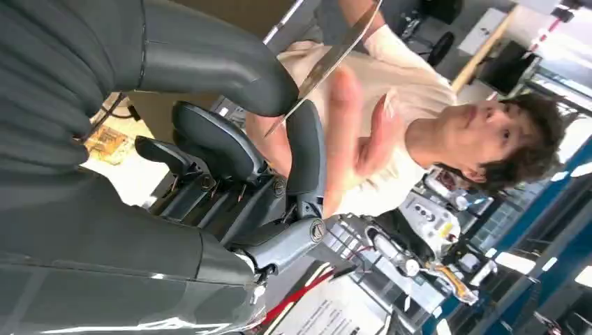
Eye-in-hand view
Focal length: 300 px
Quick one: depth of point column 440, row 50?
2.54 metres
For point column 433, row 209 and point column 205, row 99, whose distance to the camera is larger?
point column 433, row 209
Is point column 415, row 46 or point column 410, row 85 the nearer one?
point column 410, row 85
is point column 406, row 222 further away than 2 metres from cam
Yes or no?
no
